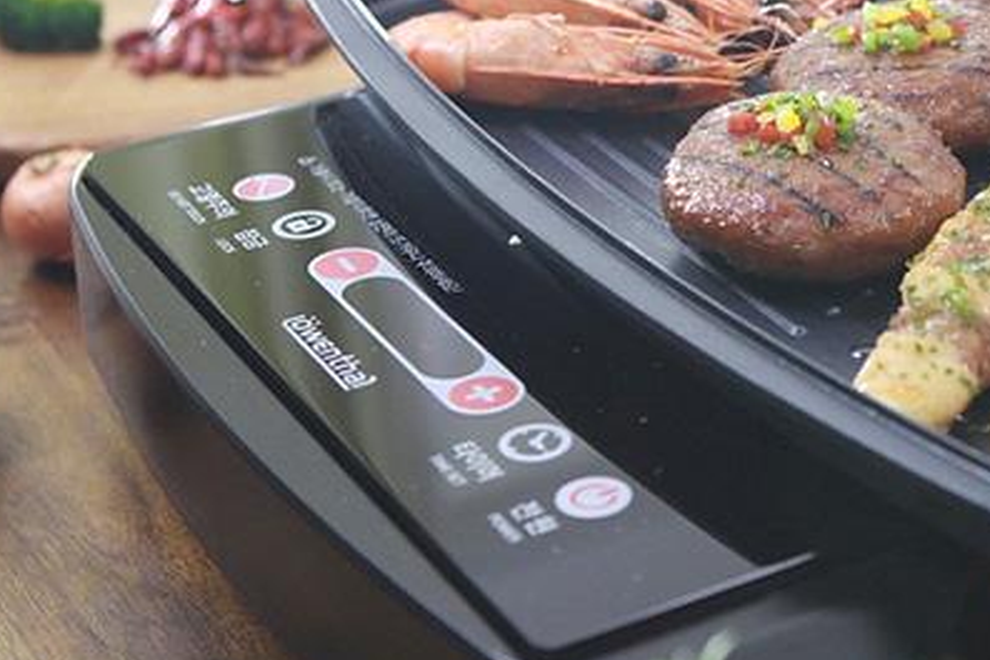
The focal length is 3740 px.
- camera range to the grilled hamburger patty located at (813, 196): 42.1 inches
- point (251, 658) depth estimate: 42.0 inches
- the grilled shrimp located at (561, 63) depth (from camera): 46.4 inches
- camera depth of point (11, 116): 53.9 inches
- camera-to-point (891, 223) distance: 42.5 inches
